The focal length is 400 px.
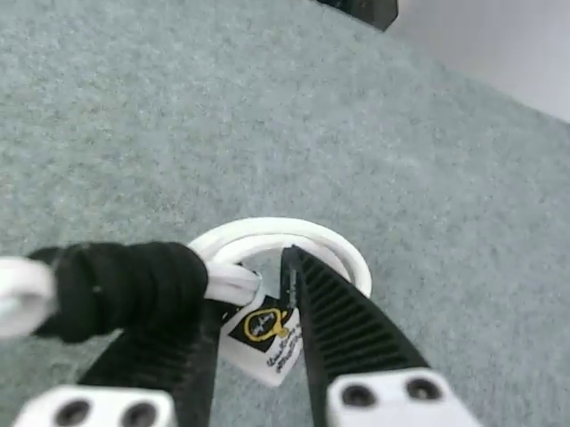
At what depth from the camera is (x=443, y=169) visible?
35.1cm

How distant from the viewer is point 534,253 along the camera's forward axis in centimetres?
35.1

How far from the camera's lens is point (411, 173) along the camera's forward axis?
1.108 ft

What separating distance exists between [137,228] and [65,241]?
3.9 cm

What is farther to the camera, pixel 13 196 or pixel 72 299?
pixel 13 196

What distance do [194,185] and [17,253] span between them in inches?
4.22

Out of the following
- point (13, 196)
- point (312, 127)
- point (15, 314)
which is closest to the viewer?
point (15, 314)

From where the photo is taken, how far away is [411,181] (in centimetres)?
33.5

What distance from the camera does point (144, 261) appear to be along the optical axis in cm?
8.7

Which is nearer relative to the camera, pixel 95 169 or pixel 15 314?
pixel 15 314

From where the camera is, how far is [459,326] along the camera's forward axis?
0.977ft

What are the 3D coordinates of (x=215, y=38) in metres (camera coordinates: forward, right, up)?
(0.314, -0.059, 0.136)

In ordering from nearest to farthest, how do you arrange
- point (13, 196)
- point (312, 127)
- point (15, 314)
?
point (15, 314) < point (13, 196) < point (312, 127)

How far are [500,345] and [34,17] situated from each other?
1.326 feet

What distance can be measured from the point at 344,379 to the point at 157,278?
45 mm

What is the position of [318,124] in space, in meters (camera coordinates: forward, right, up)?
(0.325, 0.021, 0.073)

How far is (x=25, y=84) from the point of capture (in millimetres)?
251

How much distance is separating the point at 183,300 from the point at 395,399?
51 millimetres

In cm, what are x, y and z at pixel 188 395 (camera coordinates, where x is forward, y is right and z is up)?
(8.0, -2.1, -3.6)

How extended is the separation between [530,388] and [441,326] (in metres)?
0.09

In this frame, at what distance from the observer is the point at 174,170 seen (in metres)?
0.27

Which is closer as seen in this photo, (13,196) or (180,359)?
(180,359)

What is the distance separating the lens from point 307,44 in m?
0.35
